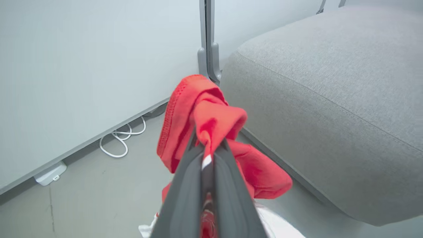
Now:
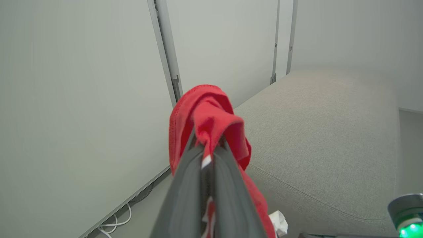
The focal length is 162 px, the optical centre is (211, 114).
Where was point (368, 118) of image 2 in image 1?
out of view
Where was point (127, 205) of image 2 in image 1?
[141, 118]
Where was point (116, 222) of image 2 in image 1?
[130, 132]
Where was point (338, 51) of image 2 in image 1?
out of view
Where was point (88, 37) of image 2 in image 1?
out of view
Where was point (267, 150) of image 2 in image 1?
[320, 68]
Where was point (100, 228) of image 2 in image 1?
[114, 134]
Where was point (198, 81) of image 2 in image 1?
out of view
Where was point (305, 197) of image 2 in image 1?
[362, 123]
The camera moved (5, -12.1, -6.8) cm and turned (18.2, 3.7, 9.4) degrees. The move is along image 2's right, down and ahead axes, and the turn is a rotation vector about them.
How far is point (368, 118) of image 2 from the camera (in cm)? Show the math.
Match in image 1: out of view, so can't triangulate
Estimated depth ≈ 51.1 cm
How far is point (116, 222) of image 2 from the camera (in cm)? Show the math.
Match in image 1: (130, 132)
Lens distortion: too large to triangulate
Estimated depth ≈ 66.8 cm
